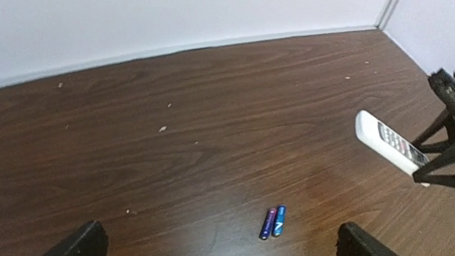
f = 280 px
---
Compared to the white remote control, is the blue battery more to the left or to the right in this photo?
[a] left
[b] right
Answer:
a
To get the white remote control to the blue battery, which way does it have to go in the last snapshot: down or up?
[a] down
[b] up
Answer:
a
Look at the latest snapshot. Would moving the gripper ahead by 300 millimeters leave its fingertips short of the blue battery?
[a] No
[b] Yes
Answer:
a
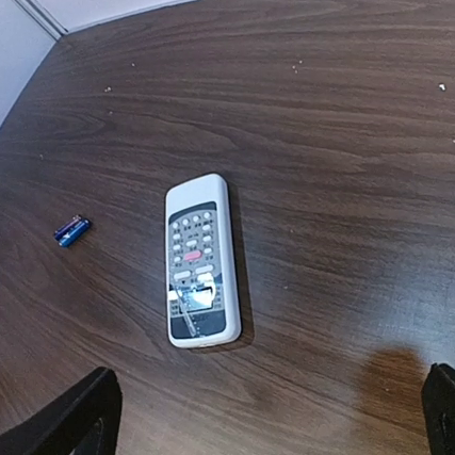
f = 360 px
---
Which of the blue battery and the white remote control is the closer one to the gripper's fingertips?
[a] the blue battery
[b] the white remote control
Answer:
b
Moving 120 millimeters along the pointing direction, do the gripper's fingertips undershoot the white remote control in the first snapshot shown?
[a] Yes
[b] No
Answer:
a
